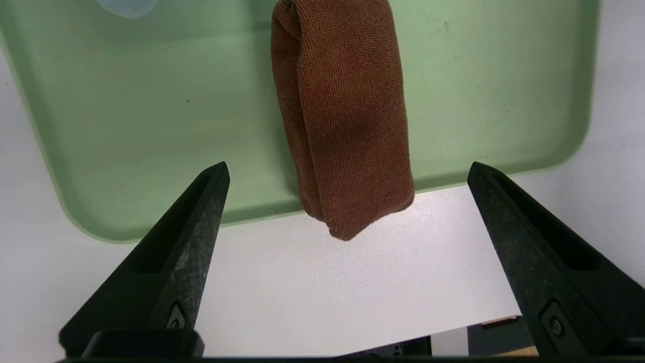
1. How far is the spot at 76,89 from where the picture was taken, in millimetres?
Approx. 209 mm
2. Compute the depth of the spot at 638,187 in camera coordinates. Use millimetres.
Approx. 297 mm
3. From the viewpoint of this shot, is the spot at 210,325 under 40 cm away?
Yes
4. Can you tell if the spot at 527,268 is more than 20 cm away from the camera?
No
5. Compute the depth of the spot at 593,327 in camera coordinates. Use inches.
Approx. 2.5 in
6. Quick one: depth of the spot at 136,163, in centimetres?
Approx. 22.4 cm
